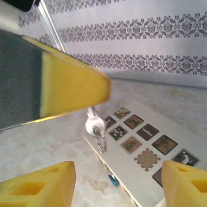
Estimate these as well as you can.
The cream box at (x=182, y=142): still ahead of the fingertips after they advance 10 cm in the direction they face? yes
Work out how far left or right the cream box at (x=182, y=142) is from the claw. 13 cm right to line up with the cream box at (x=182, y=142).
